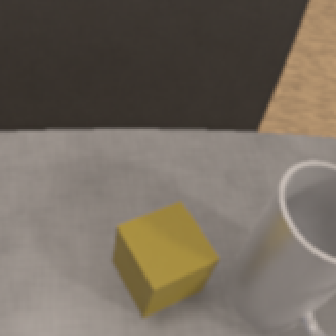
How far is the cube seen at (163, 259) from where the picture was taken? Use a full sentence. -> From the lens, the cube seen at (163, 259) is about 276 mm away.
How far is the surface at (152, 226) from where the picture was taken? Use a full sentence. -> From the lens, the surface at (152, 226) is about 291 mm away.
How far is the mug seen at (298, 271) from where the picture was taken? Use a full sentence. -> From the lens, the mug seen at (298, 271) is about 246 mm away.
